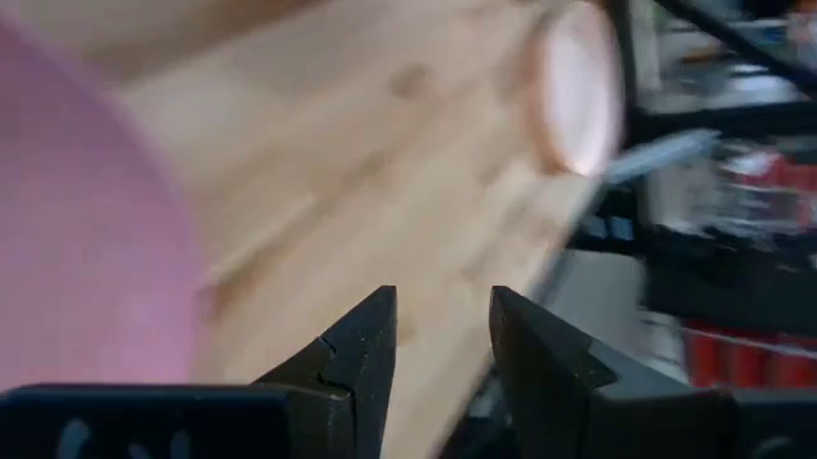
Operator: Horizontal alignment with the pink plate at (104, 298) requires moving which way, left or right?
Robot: Looks like left.
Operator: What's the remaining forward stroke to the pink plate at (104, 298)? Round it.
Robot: 0.05m from the fingertips.
